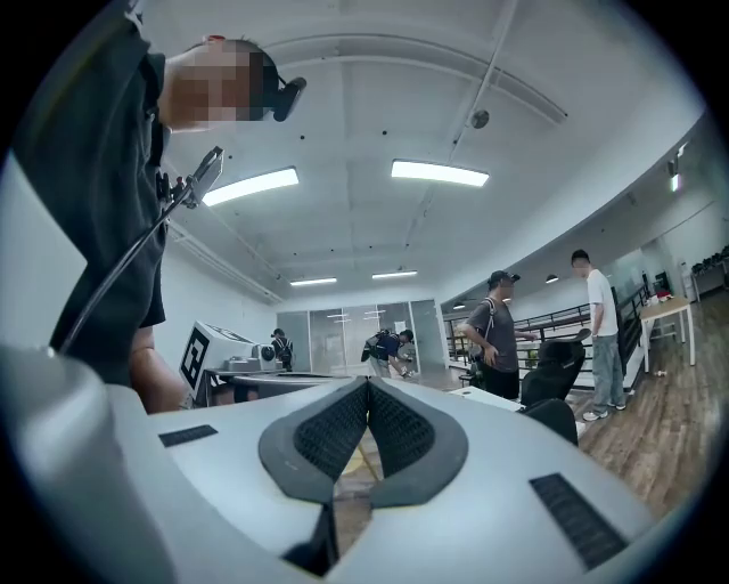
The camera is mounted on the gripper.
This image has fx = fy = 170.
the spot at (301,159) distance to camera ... 1988 millimeters.
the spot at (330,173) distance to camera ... 2340 millimeters.
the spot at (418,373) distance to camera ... 4950 millimeters.
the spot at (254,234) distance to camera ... 3396 millimeters.
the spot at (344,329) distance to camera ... 5158 millimeters.
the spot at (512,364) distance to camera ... 1122 millimeters.
